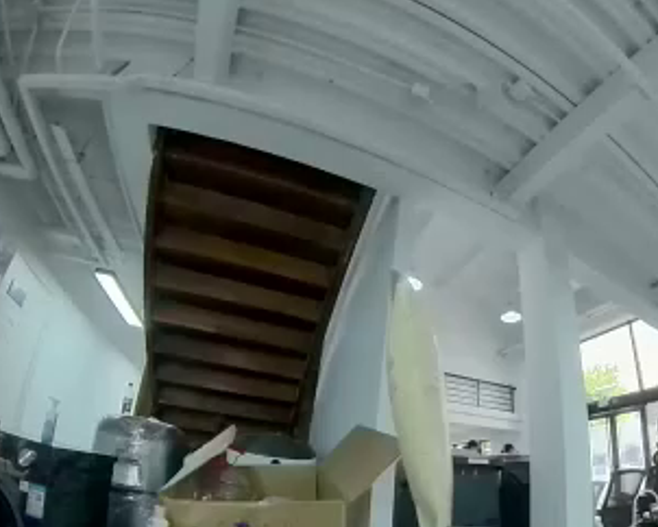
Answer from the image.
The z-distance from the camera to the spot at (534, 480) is 1.105 metres.
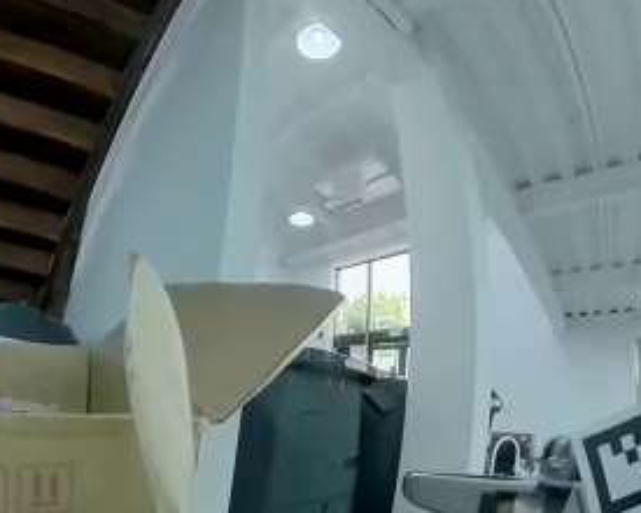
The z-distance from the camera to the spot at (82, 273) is 1.702 metres.
